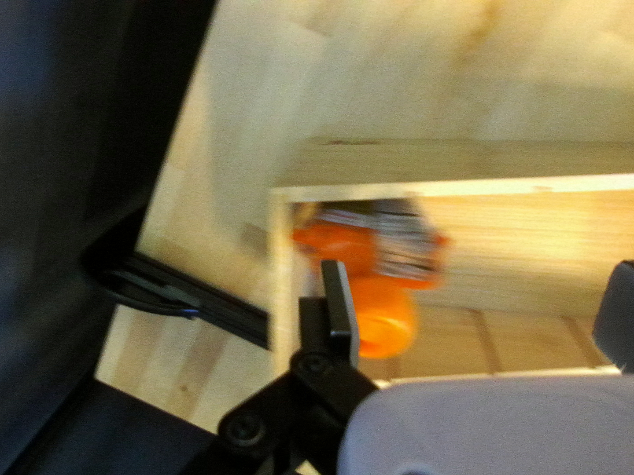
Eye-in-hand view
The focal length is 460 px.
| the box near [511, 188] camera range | 230 mm |
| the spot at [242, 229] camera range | 351 mm |
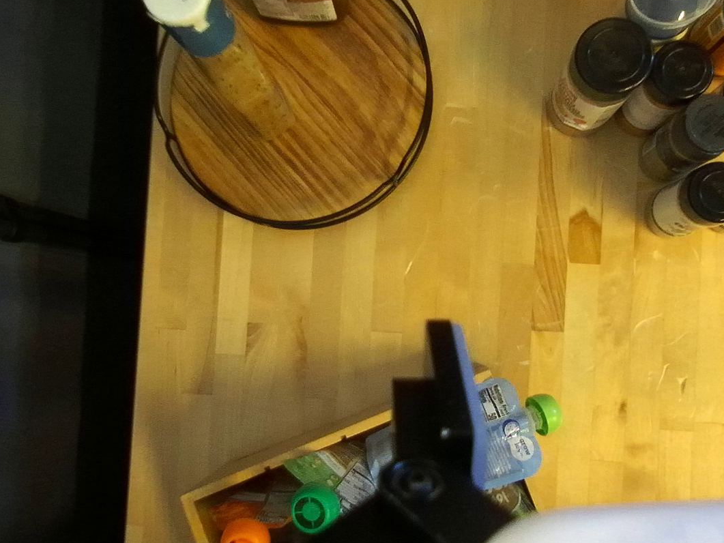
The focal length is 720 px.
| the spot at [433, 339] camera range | 134 mm |
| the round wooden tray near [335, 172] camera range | 628 mm |
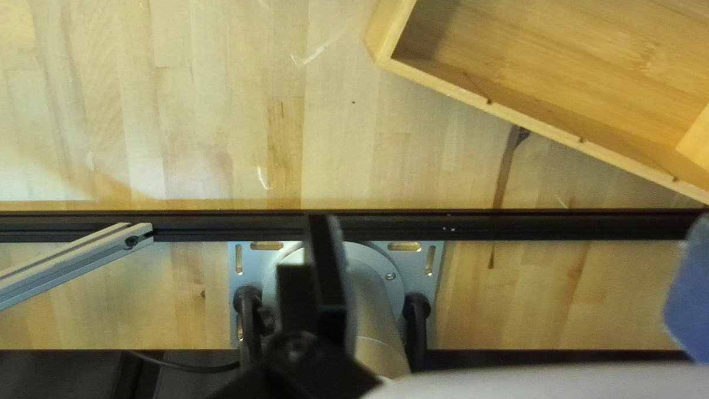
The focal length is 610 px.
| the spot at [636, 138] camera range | 513 mm |
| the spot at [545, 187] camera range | 537 mm |
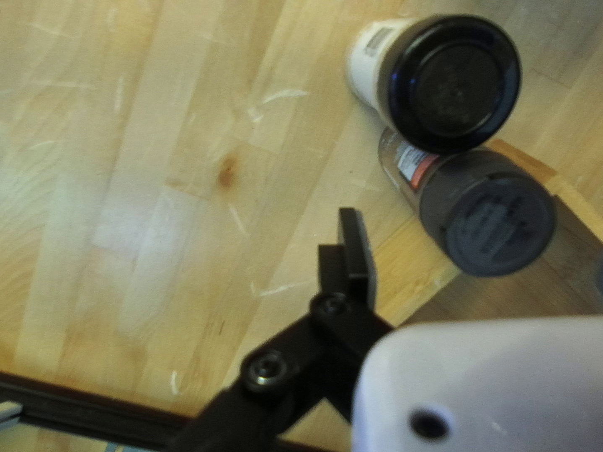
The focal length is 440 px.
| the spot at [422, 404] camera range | 76 mm |
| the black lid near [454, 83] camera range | 141 mm |
